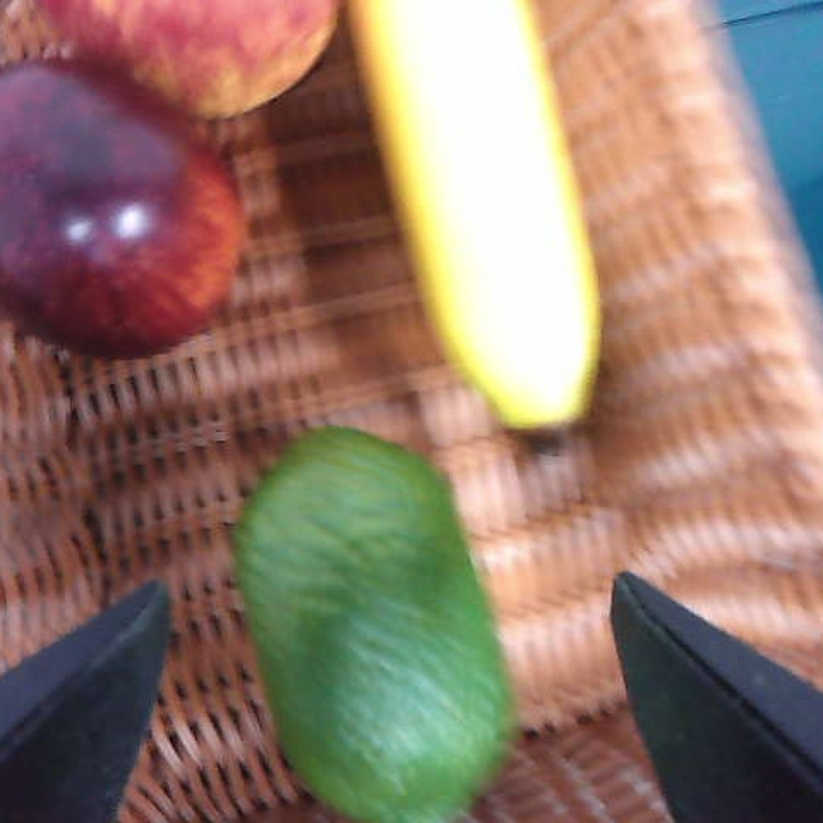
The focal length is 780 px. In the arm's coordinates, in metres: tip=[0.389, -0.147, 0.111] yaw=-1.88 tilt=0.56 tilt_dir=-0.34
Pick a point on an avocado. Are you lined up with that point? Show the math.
Avocado: at (372, 631)
Spot straight below the gripper: (396, 594)
Offset right in the picture ≈ -0.004 m
Offset up in the picture ≈ -0.007 m
Picture right, in the arm's axes = (cos(yaw), sin(yaw)) = (cos(-1.88), sin(-1.88)) = (-0.304, -0.953)
Picture up, in the arm's axes = (-sin(yaw), cos(yaw)) = (0.953, -0.304)
Move = offset right * picture right + offset up * picture up = -0.004 * (-0.304, -0.953) + (-0.007) * (0.953, -0.304) = (-0.005, 0.006) m
Goal = tip + move = (0.389, -0.147) + (-0.005, 0.006) = (0.384, -0.141) m
Length of the move = sqrt((-0.005)^2 + 0.006^2) = 0.008 m
Lined up (within 0.02 m)? 0.008 < 0.02, so yes
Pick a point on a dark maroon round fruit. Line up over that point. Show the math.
Dark maroon round fruit: at (79, 204)
Spot straight below the gripper: (396, 594)
Offset right in the picture ≈ -0.062 m
Offset up in the picture ≈ 0.075 m
Picture right, in the arm's axes = (cos(yaw), sin(yaw)) = (cos(-1.88), sin(-1.88)) = (-0.304, -0.953)
Picture up, in the arm's axes = (-sin(yaw), cos(yaw)) = (0.953, -0.304)
Move = offset right * picture right + offset up * picture up = -0.062 * (-0.304, -0.953) + 0.075 * (0.953, -0.304) = (0.090, 0.036) m
Goal = tip + move = (0.389, -0.147) + (0.090, 0.036) = (0.479, -0.111) m
Length of the move = sqrt(0.090^2 + 0.036^2) = 0.097 m
Lined up before the move (within 0.02 m)? 0.097 >= 0.02, so no
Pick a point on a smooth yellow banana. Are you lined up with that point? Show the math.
Smooth yellow banana: at (486, 204)
Spot straight below the gripper: (396, 594)
Offset right in the picture ≈ 0.020 m
Offset up in the picture ≈ 0.085 m
Picture right, in the arm's axes = (cos(yaw), sin(yaw)) = (cos(-1.88), sin(-1.88)) = (-0.304, -0.953)
Picture up, in the arm's axes = (-sin(yaw), cos(yaw)) = (0.953, -0.304)
Move = offset right * picture right + offset up * picture up = 0.020 * (-0.304, -0.953) + 0.085 * (0.953, -0.304) = (0.075, -0.045) m
Goal = tip + move = (0.389, -0.147) + (0.075, -0.045) = (0.464, -0.192) m
Length of the move = sqrt(0.075^2 + (-0.045)^2) = 0.087 m
Lined up (within 0.02 m)? 0.087 >= 0.02, so no
